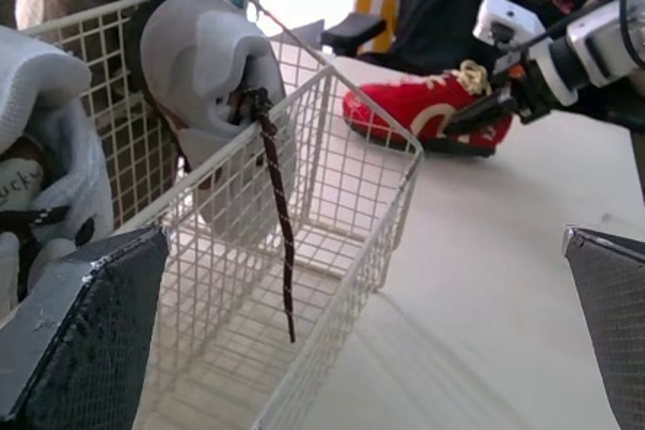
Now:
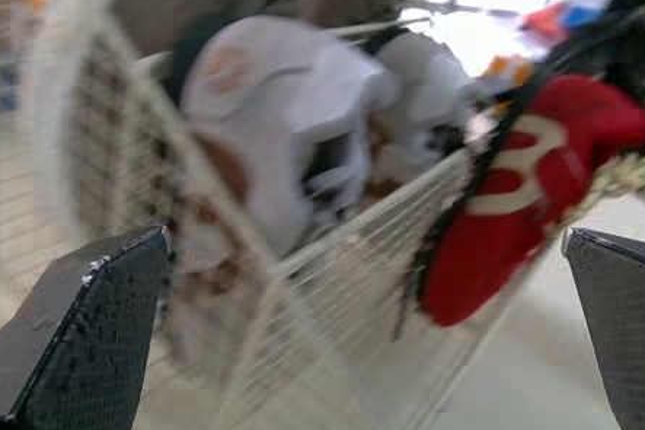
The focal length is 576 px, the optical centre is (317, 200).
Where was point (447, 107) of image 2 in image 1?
[229, 69]
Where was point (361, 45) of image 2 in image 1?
[124, 24]
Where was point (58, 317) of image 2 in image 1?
on the gripper
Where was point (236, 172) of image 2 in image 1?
out of view
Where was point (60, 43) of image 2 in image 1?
out of view
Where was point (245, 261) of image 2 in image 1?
out of view
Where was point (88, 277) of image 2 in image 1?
on the gripper
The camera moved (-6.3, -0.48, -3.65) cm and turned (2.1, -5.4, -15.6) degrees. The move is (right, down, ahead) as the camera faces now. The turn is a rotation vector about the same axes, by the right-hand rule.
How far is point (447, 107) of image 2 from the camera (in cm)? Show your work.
Same point in image 1: (229, 69)
Lens distortion: small
Corrected for the turn = (229, 69) rotated by (-2.1, 5.4, 15.6) degrees = (319, 80)
Shift in x = 319 - 447 = -128 px
Pixels from centre = 319 - 317 = 2 px
Depth = (focal length × move right - pixels from centre × move ahead) / shift = (576 × (-6.3) - 2 × (-3.65)) / (-128) = (-3628.8 - (-7.3)) / (-128) = -3621.5 / (-128) = 28.3 cm
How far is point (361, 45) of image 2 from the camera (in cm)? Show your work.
Same point in image 1: (124, 24)
Lens distortion: small
Corrected for the turn = (124, 24) rotated by (-2.1, 5.4, 15.6) degrees = (233, 14)
Shift in x = 233 - 361 = -128 px
Pixels from centre = 233 - 317 = -84 px
Depth = (focal length × move right - pixels from centre × move ahead) / shift = (576 × (-6.3) - (-84) × (-3.65)) / (-128) = (-3628.8 - 306.6) / (-128) = -3935.4 / (-128) = 30.7 cm
